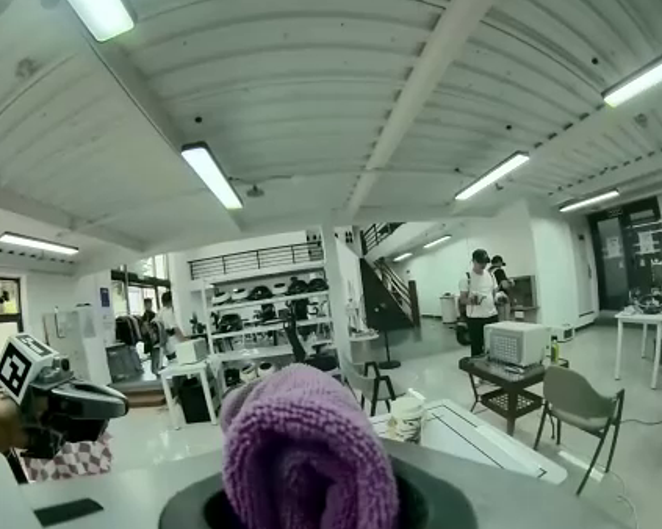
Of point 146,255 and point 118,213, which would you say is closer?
point 118,213

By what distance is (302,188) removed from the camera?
3.584 meters

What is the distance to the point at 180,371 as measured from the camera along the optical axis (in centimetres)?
238.1

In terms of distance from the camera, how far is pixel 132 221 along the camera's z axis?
3.078 meters

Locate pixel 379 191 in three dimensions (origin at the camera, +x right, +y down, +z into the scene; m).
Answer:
(0.822, -1.254, 4.074)

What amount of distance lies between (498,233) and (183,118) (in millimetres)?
5877

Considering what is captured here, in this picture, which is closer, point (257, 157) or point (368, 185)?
point (257, 157)

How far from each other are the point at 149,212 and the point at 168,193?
2.026ft

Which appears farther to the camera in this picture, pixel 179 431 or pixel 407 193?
pixel 407 193

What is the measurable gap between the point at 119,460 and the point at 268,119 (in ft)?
12.784

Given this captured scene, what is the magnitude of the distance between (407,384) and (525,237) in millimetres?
3848

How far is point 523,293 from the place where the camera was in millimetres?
4179

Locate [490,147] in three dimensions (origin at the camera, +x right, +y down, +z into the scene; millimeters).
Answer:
(2097, -1631, 2823)

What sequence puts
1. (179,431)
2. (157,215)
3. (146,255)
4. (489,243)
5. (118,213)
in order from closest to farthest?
(179,431)
(118,213)
(157,215)
(146,255)
(489,243)

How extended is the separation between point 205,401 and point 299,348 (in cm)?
149.3

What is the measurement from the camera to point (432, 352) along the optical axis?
4.349 metres

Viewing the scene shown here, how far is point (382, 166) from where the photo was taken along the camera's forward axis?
2.919 metres

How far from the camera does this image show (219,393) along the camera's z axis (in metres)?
2.846

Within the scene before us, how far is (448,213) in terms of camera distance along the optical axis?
495.7 centimetres

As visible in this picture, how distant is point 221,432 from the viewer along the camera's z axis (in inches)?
84.96

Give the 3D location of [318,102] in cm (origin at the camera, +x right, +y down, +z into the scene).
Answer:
(-9.6, -145.2, 200.1)

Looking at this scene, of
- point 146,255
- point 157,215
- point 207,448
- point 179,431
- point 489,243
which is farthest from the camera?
point 489,243

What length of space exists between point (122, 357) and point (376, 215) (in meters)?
6.616
